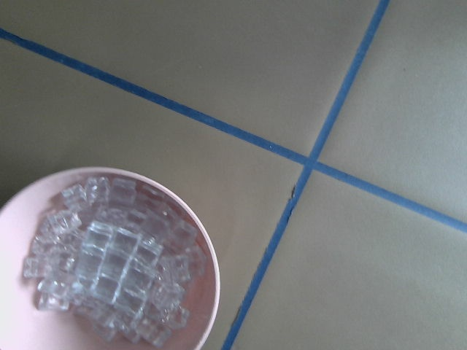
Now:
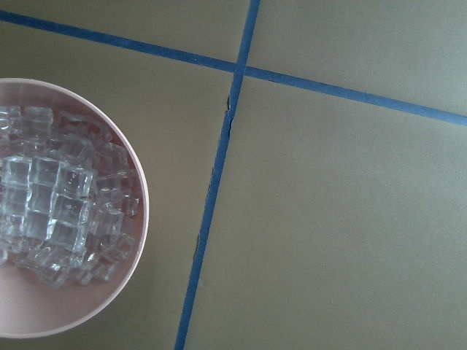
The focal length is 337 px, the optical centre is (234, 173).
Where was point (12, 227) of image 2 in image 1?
[80, 286]
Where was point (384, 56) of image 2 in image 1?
[448, 174]
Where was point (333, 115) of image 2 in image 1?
[388, 220]
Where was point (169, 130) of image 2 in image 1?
[233, 208]
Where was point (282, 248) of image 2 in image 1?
[315, 330]
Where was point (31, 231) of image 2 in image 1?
[98, 292]
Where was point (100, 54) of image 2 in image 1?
[182, 126]
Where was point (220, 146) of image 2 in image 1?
[277, 230]
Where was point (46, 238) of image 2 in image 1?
[111, 302]
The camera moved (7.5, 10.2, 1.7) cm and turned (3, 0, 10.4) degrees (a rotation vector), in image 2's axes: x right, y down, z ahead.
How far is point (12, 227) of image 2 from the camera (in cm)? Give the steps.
In image 1: (80, 286)
Lens distortion: small
Corrected for the turn = (80, 286) rotated by (-3, 0, -10.4) degrees = (102, 333)
Parallax in y = 333 - 227 = 106 px
Pixels from centre = 333 - 173 = 160 px
Depth = (focal length * move down - pixels from centre * move ahead) / parallax = (337 * 10.2 - 160 * 1.7) / 106 = (3437.4 - 272) / 106 = 3165.4 / 106 = 29.9 cm
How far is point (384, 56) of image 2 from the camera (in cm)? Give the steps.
In image 1: (448, 174)
Lens distortion: small
Corrected for the turn = (448, 174) rotated by (-3, 0, -10.4) degrees = (446, 153)
Parallax in y = 153 - 56 = 97 px
Pixels from centre = 153 - 173 = -20 px
Depth = (focal length * move down - pixels from centre * move ahead) / parallax = (337 * 10.2 - (-20) * 1.7) / 97 = (3437.4 - (-34)) / 97 = 3471.4 / 97 = 35.8 cm
